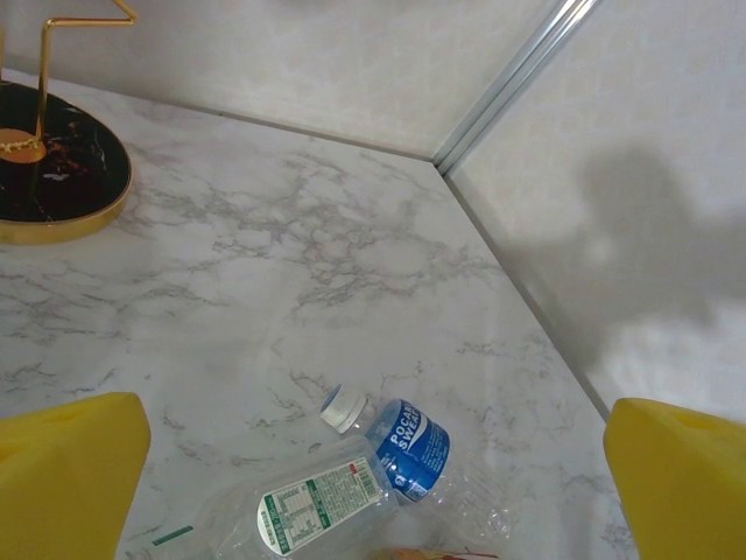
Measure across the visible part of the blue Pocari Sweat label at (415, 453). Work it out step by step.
Real size: about 4.4 cm
Endpoints: (385, 439), (442, 467)
Apparent size = sqrt((442 - 385)^2 + (467 - 439)^2) = 64 px
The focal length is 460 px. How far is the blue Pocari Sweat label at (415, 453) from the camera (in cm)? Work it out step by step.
Depth = focal length * real size / apparent size = 460 * 4.4 / 64 = 31.6 cm
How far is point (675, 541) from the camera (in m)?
0.07
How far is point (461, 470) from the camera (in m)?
0.40
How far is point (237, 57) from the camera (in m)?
0.49
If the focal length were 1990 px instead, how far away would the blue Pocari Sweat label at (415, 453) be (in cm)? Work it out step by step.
Depth = focal length * real size / apparent size = 1990 * 4.4 / 64 = 136.8 cm
